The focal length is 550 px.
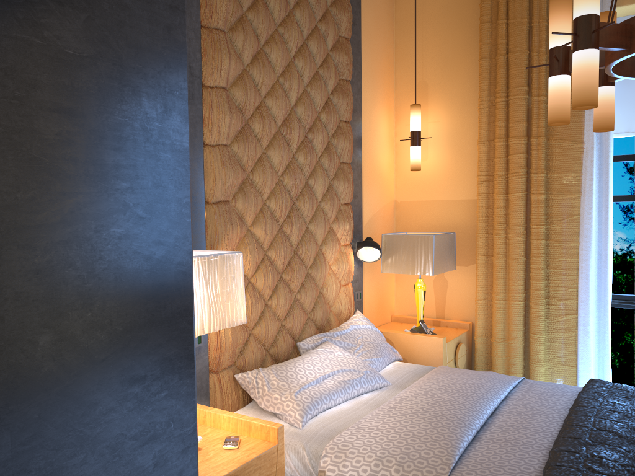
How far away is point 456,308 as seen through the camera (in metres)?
4.58

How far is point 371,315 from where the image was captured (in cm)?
451

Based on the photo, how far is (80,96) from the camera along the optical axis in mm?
876

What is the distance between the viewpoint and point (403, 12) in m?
4.69

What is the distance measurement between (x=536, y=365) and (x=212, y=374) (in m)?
2.47

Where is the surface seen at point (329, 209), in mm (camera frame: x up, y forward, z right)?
(274, 3735, 82)

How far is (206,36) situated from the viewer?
2.74 meters

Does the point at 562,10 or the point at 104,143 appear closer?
the point at 104,143

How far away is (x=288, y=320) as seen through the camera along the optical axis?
11.1 feet

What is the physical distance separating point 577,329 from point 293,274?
2.15 m

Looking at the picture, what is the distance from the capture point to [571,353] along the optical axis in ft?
13.1

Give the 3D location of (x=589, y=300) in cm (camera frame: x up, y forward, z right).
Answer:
(-36, 389, 192)

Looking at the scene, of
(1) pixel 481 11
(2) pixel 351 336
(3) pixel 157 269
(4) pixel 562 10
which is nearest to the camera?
(3) pixel 157 269

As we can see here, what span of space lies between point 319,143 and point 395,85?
4.99 feet

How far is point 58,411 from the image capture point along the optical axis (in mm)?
856

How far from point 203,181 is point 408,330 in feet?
7.15

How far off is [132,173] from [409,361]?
3.42 m

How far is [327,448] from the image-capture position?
2.46 metres

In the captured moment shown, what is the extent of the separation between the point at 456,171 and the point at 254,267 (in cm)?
221

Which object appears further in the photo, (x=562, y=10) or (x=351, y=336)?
(x=351, y=336)

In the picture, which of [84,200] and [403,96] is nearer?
[84,200]

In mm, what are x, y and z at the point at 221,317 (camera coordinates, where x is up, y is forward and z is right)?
(-265, 2135, -375)

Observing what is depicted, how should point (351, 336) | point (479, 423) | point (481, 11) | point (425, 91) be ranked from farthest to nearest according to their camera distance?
point (425, 91) → point (481, 11) → point (351, 336) → point (479, 423)
